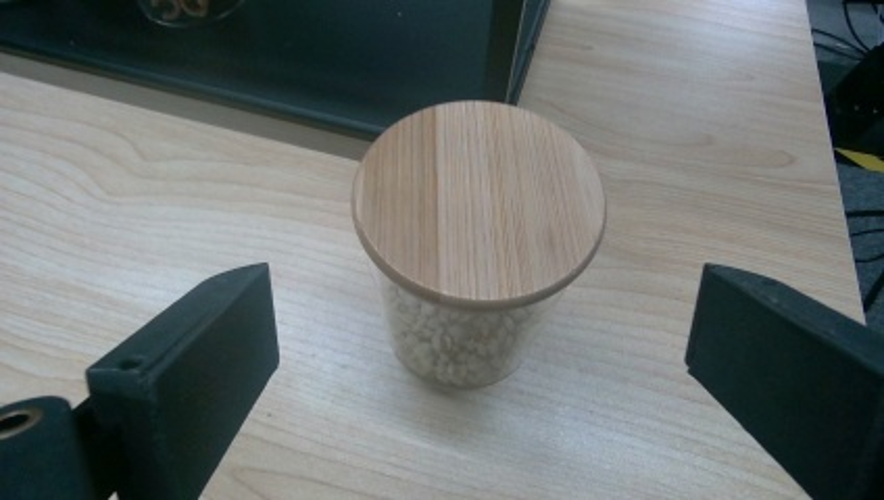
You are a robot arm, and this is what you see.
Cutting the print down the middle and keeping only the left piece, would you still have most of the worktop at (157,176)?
Yes
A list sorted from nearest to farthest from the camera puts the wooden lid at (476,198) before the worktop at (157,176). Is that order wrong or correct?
Correct
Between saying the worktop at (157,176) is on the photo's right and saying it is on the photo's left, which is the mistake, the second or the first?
The first
